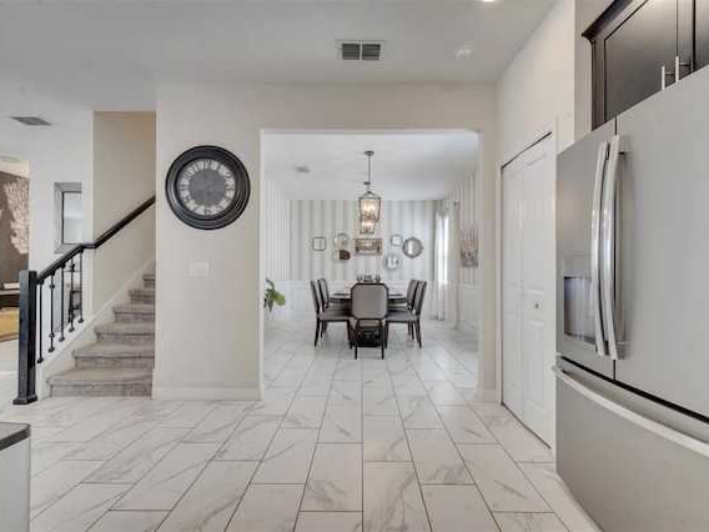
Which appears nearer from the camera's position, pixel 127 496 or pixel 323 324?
pixel 127 496

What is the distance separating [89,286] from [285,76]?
3037mm

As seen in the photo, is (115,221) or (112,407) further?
(115,221)

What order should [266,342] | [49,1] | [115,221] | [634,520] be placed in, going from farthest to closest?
[266,342] → [115,221] → [49,1] → [634,520]

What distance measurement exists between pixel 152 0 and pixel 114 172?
260cm

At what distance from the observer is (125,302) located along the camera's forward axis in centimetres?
437

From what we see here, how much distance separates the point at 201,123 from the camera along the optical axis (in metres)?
3.34

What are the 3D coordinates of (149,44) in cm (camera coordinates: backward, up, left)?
(-275, 162, 150)

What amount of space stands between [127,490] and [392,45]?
3222 millimetres

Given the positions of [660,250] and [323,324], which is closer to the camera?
[660,250]

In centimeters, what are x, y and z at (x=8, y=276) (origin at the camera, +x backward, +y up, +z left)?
(-634, -18, 579)

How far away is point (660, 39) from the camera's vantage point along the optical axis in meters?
1.45

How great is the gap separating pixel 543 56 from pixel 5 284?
8.19 meters

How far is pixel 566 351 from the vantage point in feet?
5.87

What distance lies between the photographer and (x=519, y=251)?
111 inches

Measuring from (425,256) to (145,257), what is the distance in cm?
603

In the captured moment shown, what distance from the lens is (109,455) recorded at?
2345 millimetres

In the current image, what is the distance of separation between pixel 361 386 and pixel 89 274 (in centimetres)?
315

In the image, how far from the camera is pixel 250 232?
3342mm

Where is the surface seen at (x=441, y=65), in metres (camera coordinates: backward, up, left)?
(-2.94, 1.61, -0.70)

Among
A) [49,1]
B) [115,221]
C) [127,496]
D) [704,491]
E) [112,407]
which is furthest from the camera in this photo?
[115,221]

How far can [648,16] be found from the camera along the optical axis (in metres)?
1.52

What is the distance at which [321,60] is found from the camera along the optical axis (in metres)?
2.90
